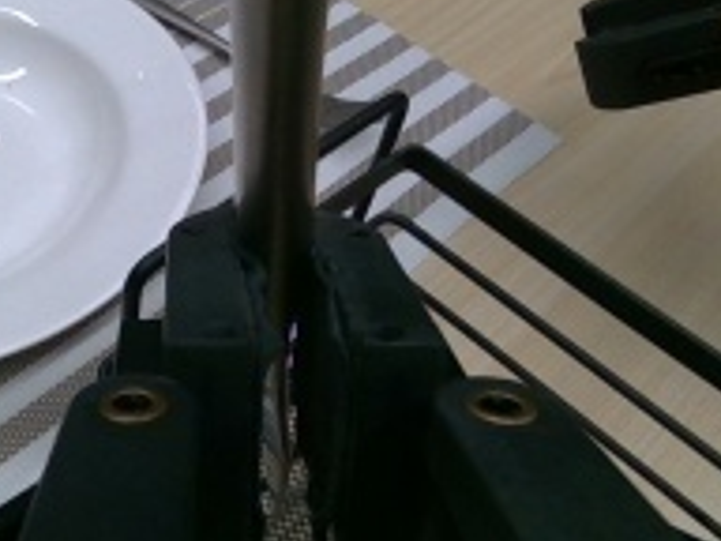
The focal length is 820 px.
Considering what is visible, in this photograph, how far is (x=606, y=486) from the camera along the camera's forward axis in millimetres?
66

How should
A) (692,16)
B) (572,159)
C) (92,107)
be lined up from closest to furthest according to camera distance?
(692,16) < (92,107) < (572,159)

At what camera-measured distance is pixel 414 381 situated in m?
0.081

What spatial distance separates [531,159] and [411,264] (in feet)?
0.276

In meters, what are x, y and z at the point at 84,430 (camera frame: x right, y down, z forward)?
(-0.023, 0.013, 0.066)

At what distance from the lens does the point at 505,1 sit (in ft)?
1.429

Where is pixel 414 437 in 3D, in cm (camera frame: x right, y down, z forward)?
(0.5, 1.6, 8.2)

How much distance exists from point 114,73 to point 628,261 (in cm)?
21.5

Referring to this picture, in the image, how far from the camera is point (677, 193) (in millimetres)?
370

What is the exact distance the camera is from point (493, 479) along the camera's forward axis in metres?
0.066

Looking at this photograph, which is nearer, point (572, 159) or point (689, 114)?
point (572, 159)

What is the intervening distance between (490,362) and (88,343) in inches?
5.49

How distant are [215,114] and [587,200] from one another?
15.9 centimetres

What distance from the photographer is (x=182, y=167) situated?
0.279 meters

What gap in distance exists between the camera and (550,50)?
1.361 ft

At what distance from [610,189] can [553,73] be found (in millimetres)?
74

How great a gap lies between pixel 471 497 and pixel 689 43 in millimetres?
219

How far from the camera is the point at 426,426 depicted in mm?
82

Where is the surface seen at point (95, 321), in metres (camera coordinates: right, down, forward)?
(-0.092, 0.018, 0.275)

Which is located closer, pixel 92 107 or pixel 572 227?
pixel 92 107

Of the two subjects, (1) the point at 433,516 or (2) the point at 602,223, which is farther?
(2) the point at 602,223

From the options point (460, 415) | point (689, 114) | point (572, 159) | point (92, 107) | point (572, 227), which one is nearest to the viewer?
point (460, 415)

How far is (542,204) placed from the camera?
0.351 m
